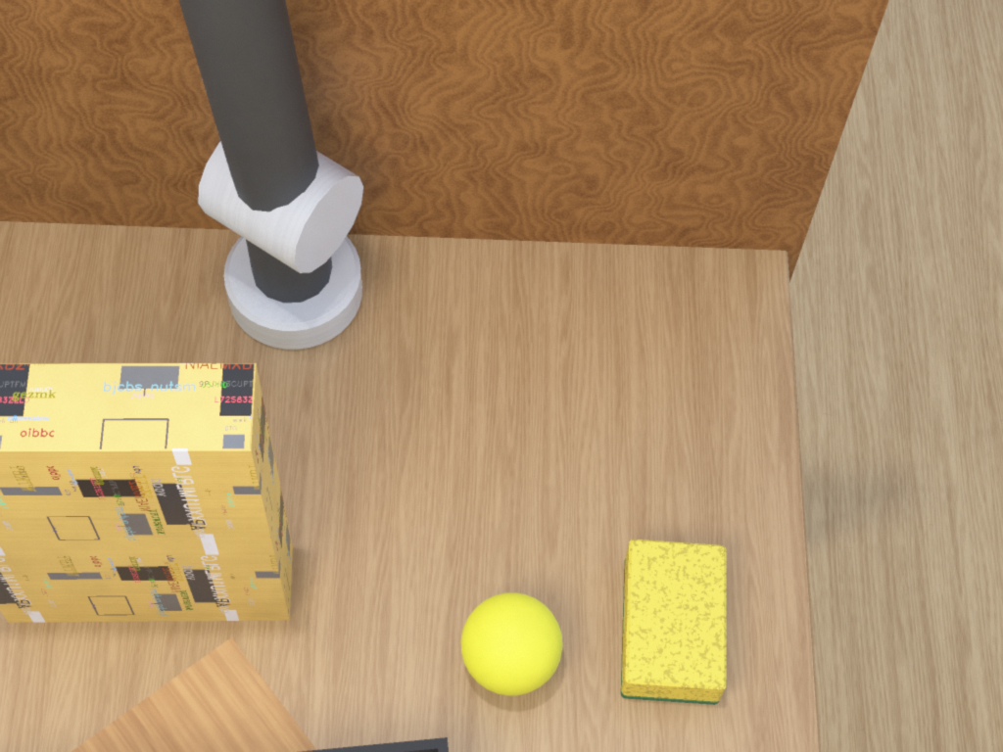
> If I'm looking through this camera, how far away is the box seen at column 139, row 494?
Roughly 37.7 inches from the viewpoint.
> How far does the ball seen at column 511, row 643 lie from the point of view of this shot?
Maybe 42.2 inches.
> How far is the sponge seen at column 674, row 622 from where the picture was taken?
It's about 43.9 inches away.
> Is the surface at column 111, row 581 less than 20 inches from the camera? Yes or no?
no
